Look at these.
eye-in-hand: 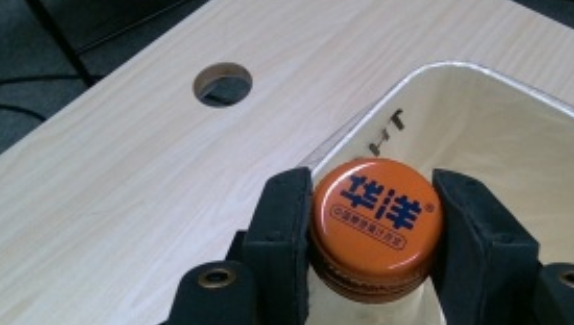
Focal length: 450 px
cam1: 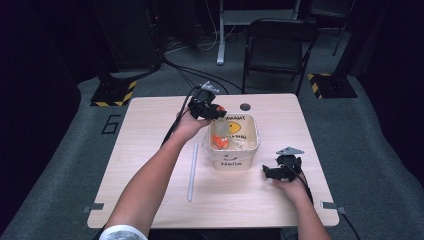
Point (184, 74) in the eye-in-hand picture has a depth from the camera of 0.402 meters.
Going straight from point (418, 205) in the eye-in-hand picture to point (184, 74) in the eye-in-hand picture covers 0.342 meters.
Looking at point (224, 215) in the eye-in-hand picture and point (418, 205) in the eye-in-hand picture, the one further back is point (224, 215) in the eye-in-hand picture.
